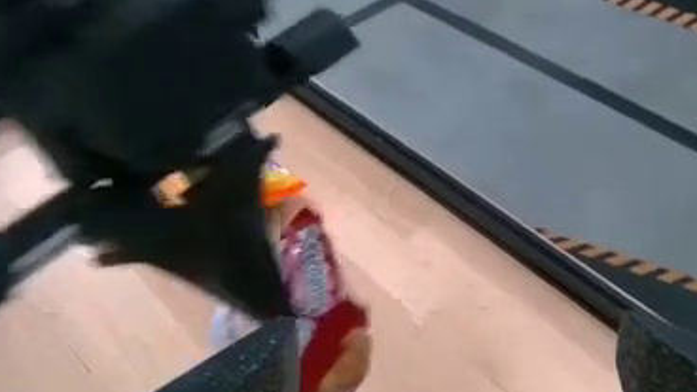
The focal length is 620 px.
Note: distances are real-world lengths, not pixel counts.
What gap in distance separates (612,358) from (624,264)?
1155mm

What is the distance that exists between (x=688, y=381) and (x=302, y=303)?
183mm

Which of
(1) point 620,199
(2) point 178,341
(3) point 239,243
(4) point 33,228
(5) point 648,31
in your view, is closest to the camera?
(4) point 33,228

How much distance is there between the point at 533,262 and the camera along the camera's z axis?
0.502 m

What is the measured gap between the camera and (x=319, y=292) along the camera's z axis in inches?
9.87

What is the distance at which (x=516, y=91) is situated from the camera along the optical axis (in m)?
2.011

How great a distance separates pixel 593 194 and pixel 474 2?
3.437ft

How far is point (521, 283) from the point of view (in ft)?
1.631

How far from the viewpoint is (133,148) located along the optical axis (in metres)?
0.178

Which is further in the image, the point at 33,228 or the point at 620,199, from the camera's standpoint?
the point at 620,199

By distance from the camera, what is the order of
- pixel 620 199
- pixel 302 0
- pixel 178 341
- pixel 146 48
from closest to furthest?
pixel 146 48 → pixel 178 341 → pixel 620 199 → pixel 302 0

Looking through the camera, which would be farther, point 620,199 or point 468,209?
point 620,199

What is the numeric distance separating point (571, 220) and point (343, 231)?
1.216 m

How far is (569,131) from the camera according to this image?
1857 mm

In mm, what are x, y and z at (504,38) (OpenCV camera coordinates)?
(563, -560, 2219)

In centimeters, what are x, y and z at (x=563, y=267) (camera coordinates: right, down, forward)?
(17.5, 5.8, 48.7)

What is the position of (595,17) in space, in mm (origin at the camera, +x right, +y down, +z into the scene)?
(913, -655, 2257)

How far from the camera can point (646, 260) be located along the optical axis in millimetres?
1499

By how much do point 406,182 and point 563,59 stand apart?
1728 mm

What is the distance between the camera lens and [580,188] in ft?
5.548

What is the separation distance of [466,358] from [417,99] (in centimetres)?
163.9

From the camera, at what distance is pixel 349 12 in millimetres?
2437

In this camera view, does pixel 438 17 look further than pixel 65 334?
Yes
